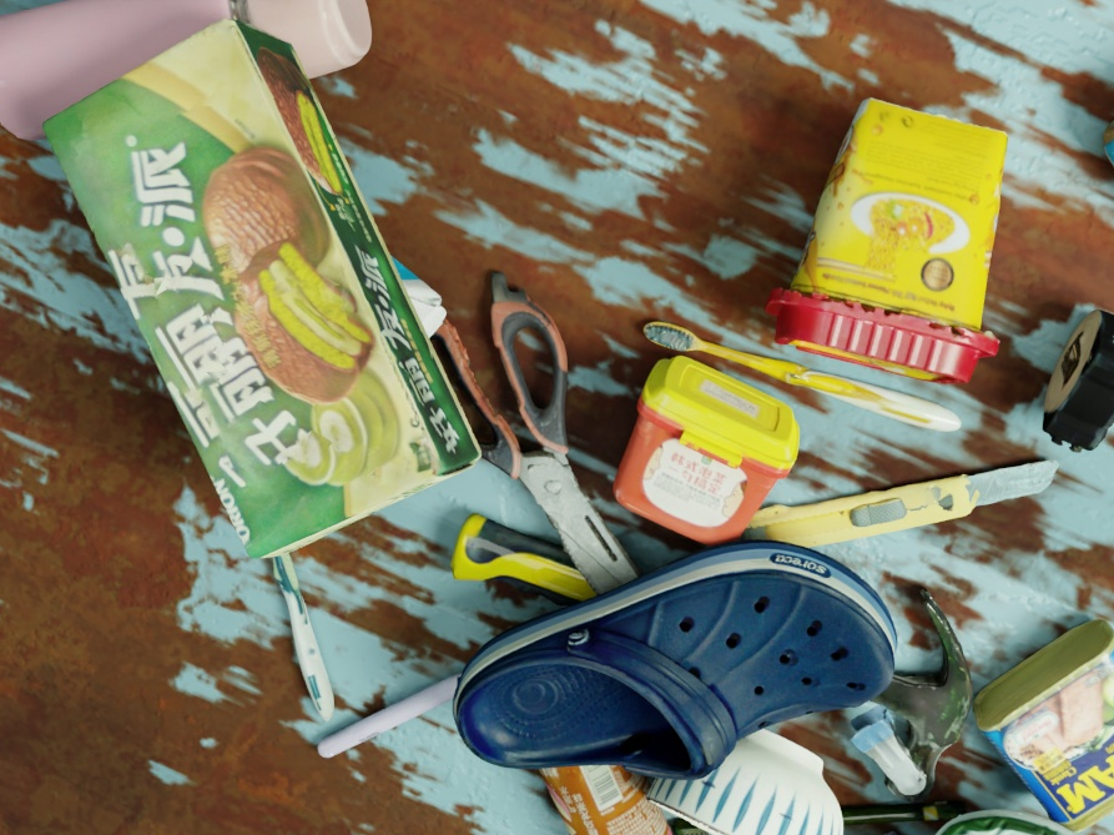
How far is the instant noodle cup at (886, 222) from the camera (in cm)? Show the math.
Endpoints: (935, 116), (872, 368)
True size ≈ 13.5 cm
Size in the image = √((935 − 872)² + (368 − 116)²) = 260 px
Focal length ≈ 1140 px
Distance = focal length × true size / size in the image = 1140 × 13.5 / 260 = 59.2 cm
